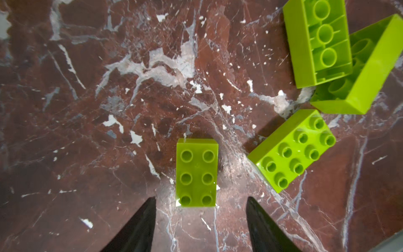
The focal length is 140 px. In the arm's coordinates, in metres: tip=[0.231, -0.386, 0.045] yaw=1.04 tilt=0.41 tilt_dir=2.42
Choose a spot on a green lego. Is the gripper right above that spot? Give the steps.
Green lego: pixel (196, 172)
Spot straight below the gripper: (197, 194)
Error right in the image ~ 0.000 m
Error up in the image ~ 0.016 m
Image right, in the arm's axes = (cos(yaw), sin(yaw)) = (cos(1.04), sin(1.04)) = (0.506, 0.862)
Image up, in the arm's axes = (-sin(yaw), cos(yaw)) = (-0.862, 0.506)
Move = error right * image right + error up * image up = 0.000 * (0.506, 0.862) + 0.016 * (-0.862, 0.506) = (-0.014, 0.008) m
New position = tip + move = (0.231, -0.386) + (-0.014, 0.008) = (0.217, -0.378) m
Length of the move = sqrt((-0.014)**2 + 0.008**2) = 0.016 m
Lined up (within 0.02 m)? 0.016 < 0.02, so yes
